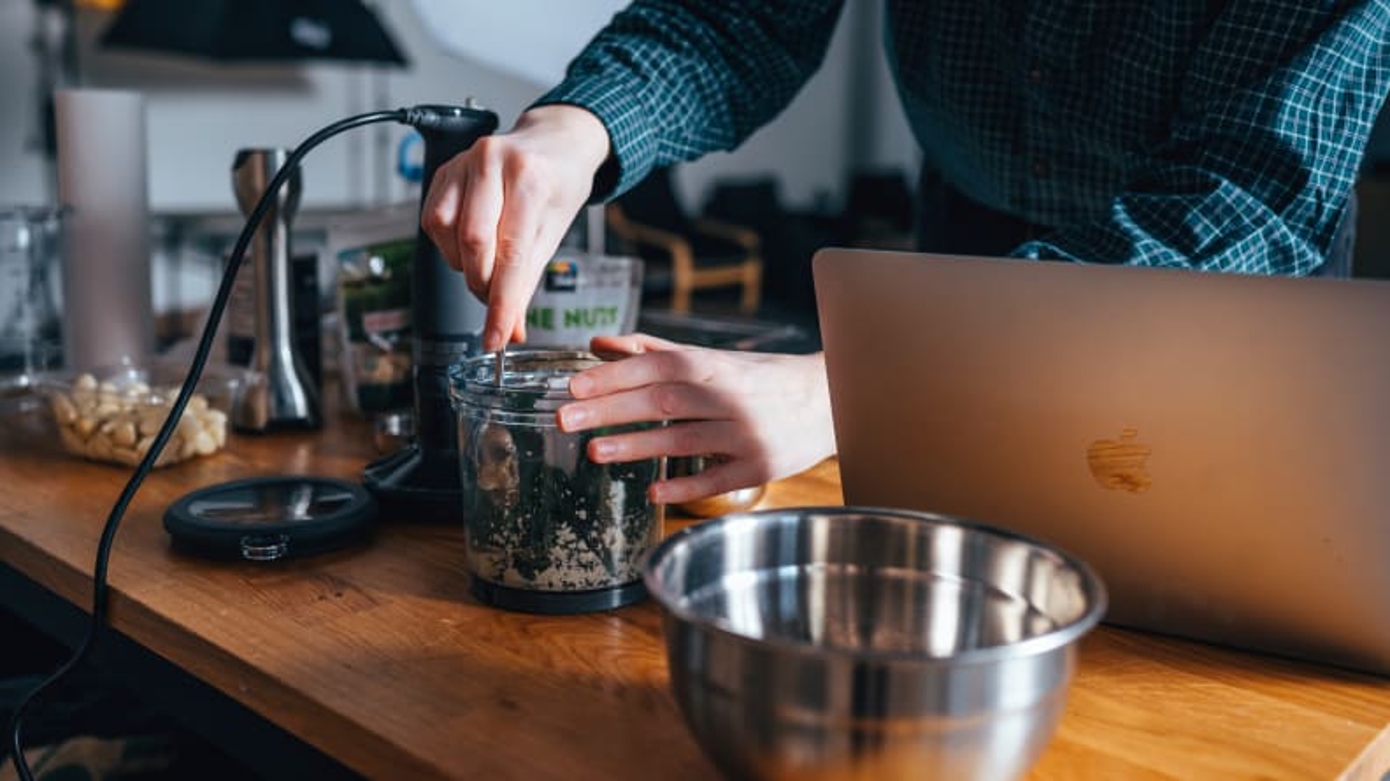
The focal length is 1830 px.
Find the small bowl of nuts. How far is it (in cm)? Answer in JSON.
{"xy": [137, 411], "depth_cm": 119.6}
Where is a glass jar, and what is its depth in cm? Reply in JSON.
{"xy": [544, 490], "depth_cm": 93.4}
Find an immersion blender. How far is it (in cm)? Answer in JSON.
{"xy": [436, 346], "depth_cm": 110.4}
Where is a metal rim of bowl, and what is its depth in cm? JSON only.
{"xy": [867, 653], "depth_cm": 71.9}
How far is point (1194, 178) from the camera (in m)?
1.057
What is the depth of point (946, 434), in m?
0.938
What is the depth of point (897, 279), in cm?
91.9
